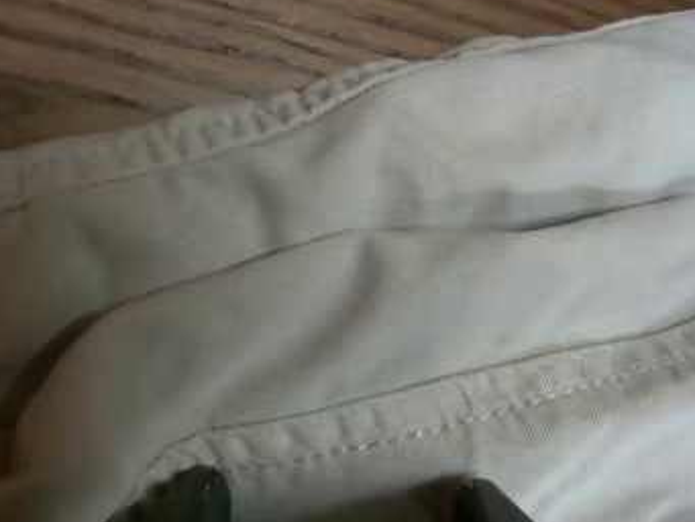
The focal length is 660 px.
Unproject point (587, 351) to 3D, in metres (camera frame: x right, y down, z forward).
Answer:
(0.043, 0.016, 0.117)

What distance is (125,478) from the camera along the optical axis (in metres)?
0.086

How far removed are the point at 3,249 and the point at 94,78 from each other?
29mm

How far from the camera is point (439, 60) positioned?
121 mm

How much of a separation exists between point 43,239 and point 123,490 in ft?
0.118

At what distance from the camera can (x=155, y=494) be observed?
0.089 metres

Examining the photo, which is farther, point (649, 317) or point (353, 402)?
point (649, 317)

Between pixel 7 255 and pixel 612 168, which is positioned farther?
pixel 612 168

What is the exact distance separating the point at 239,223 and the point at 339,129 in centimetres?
2.3

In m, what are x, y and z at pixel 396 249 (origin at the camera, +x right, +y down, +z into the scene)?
(0.008, -0.002, 0.107)

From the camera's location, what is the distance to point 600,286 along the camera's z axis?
119 mm

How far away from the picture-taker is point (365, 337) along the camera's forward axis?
0.102 metres

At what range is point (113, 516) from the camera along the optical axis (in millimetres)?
85

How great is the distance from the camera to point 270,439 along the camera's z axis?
0.313 feet

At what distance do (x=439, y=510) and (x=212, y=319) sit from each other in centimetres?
4.6

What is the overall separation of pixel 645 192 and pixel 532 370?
44 mm

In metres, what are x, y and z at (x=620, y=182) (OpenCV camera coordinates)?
(0.052, -0.015, 0.126)

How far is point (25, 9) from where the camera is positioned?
96 millimetres

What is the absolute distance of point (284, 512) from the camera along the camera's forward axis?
0.096 metres

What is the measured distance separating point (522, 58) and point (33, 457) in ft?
0.339
